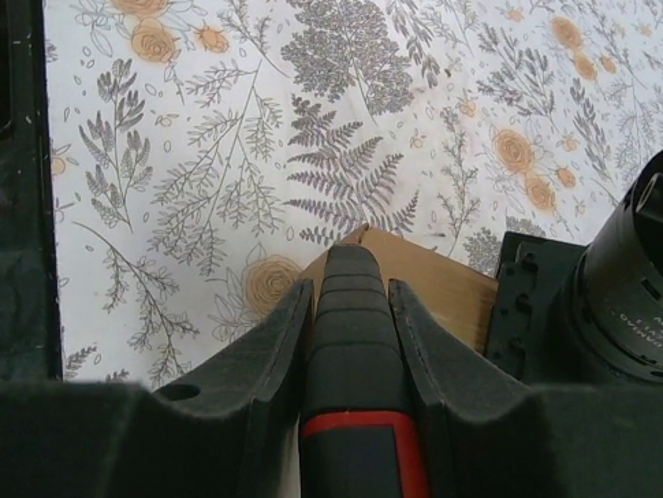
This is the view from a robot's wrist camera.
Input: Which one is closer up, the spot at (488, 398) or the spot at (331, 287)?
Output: the spot at (488, 398)
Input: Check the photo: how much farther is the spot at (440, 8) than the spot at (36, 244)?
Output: 0.174 m
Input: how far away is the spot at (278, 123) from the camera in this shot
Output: 0.357 m
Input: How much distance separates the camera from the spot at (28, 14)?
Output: 0.318 m
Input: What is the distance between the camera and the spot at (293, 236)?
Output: 0.335 m
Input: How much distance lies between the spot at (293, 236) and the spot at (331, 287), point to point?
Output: 0.215 m
